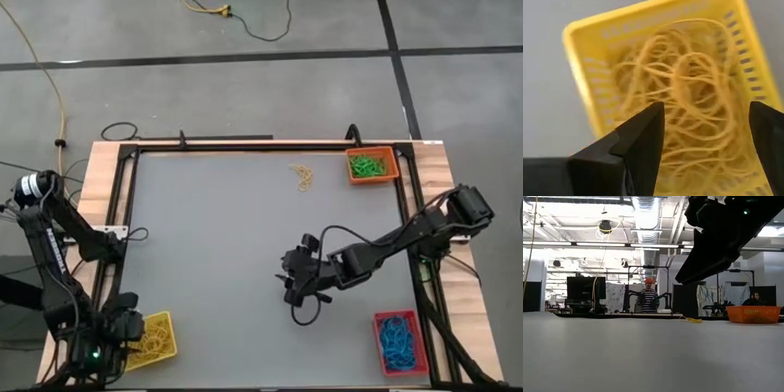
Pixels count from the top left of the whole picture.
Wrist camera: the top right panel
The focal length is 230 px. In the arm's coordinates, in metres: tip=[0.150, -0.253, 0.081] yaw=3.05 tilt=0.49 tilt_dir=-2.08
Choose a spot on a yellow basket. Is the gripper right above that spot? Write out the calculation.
Yellow basket: pixel (663, 22)
Where the gripper would land: (682, 107)
Offset right in the image ≈ -0.016 m
Offset up in the image ≈ 0.061 m
Image right, in the arm's axes = (cos(yaw), sin(yaw)) = (cos(3.05), sin(3.05)) = (-0.996, 0.091)
Image up, in the arm's axes = (-sin(yaw), cos(yaw)) = (-0.091, -0.996)
Move = offset right × image right + offset up × image up = -0.016 × (-0.996, 0.091) + 0.061 × (-0.091, -0.996) = (0.010, -0.062) m
New position = tip + move = (0.150, -0.253) + (0.010, -0.062) = (0.160, -0.315) m
Length of the move = √(0.010² + (-0.062)²) = 0.063 m
Lined up (within 0.02 m)? 0.063 ≥ 0.02, so no
